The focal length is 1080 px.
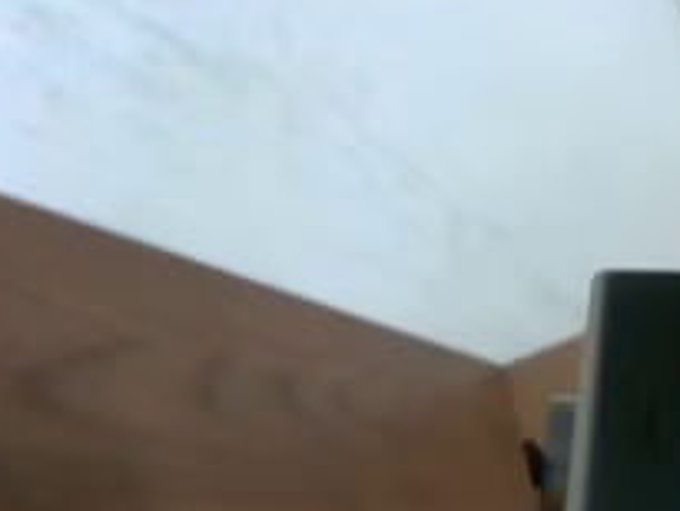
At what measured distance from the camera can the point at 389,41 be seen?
56.2 cm

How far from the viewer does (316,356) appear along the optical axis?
848mm

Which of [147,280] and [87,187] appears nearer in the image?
[87,187]

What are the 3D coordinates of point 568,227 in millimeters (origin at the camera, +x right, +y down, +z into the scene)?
(184, -24, 861)

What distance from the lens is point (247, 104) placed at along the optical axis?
1.943 feet

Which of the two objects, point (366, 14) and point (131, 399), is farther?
point (131, 399)

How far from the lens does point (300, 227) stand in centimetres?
74.7

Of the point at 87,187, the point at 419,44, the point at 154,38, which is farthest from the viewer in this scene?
the point at 87,187

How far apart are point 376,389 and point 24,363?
1.246ft

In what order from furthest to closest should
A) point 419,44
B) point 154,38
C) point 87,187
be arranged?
point 87,187 → point 419,44 → point 154,38

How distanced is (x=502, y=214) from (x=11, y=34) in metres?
0.39

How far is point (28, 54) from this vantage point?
20.40 inches

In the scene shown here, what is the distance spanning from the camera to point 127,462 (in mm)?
618

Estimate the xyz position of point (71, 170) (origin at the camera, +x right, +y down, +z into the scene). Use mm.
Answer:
(-133, -43, 618)

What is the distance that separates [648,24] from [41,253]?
351 mm

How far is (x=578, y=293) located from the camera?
40.72 inches

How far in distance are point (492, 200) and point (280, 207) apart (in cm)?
15.6

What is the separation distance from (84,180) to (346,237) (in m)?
0.20

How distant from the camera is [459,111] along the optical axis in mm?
647

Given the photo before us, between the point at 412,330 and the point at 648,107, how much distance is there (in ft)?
1.27

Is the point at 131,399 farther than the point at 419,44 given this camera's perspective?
Yes

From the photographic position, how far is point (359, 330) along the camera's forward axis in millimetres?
935

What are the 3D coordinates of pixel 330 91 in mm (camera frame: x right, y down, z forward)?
(-2, -86, 595)
